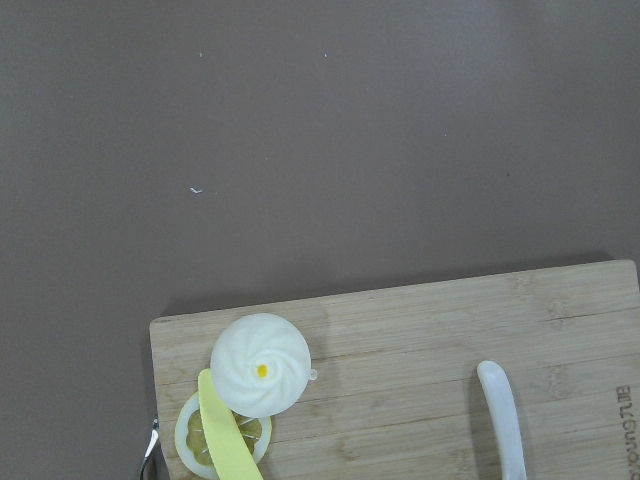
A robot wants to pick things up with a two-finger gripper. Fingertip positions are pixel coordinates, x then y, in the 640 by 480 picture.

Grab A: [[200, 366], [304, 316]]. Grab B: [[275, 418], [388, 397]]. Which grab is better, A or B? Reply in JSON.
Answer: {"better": "A", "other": "finger_hits_object"}

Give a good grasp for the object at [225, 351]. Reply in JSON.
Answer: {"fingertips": [[196, 349], [327, 372]]}

